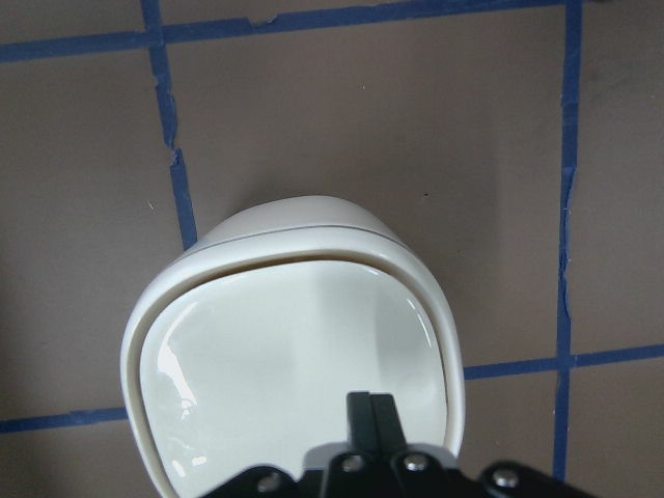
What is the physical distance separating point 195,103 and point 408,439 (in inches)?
8.47

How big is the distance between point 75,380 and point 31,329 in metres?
0.044

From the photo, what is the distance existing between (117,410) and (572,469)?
1.097 feet

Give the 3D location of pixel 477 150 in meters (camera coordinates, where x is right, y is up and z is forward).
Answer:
(0.086, 0.058, 0.296)

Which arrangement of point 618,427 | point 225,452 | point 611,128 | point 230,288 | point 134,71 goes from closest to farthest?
point 230,288
point 225,452
point 134,71
point 611,128
point 618,427

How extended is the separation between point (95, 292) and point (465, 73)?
267 mm

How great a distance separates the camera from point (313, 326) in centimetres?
17.4

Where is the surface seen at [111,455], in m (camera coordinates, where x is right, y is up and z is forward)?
(-0.161, -0.149, 0.339)

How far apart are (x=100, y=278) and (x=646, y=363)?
1.242 feet

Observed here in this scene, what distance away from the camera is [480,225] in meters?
0.308

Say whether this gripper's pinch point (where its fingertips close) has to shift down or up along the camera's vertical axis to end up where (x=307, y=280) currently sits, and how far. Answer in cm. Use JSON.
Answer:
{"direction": "up", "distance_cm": 4.8}

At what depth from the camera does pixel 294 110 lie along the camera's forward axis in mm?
284

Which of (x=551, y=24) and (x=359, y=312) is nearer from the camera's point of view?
(x=359, y=312)

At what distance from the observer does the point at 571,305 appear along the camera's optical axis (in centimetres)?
32.6

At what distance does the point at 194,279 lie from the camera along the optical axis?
0.166 metres

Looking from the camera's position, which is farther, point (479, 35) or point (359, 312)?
point (479, 35)

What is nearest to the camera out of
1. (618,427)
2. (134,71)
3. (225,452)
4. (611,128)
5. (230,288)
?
(230,288)

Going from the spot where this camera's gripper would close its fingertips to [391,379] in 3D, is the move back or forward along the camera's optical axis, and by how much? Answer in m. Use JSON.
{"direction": "forward", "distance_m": 0.021}

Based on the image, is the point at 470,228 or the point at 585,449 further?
the point at 585,449

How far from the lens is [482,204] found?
305mm

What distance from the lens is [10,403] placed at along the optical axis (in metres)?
0.325

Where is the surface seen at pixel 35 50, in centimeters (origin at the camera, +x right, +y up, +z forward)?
(-17.1, 11.0, 26.8)

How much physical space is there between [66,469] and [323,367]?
273 mm

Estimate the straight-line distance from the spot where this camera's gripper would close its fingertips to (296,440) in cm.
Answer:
4.2

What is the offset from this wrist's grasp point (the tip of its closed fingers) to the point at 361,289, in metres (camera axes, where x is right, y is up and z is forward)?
(-0.003, 0.044, 0.011)

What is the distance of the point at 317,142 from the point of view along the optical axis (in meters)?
0.290

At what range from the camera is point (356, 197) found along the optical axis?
0.981 ft
